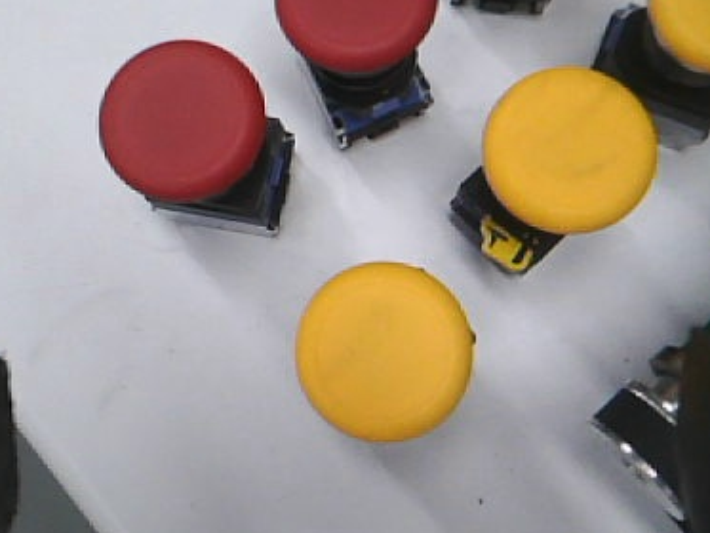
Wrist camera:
Measured in 3D, the distance from the point at (682, 132) to the point at (337, 345) is 12.7 cm.
Seen from the camera, the point at (526, 358) lies at a depth of 27.1 cm.
Looking through the camera, the point at (27, 157) is about 28.2 cm away.
The distance separating the point at (115, 46) and the point at (143, 497) is roughly 13.5 cm.
From the viewpoint of this photo, the point at (115, 46) is 28.7 cm away.
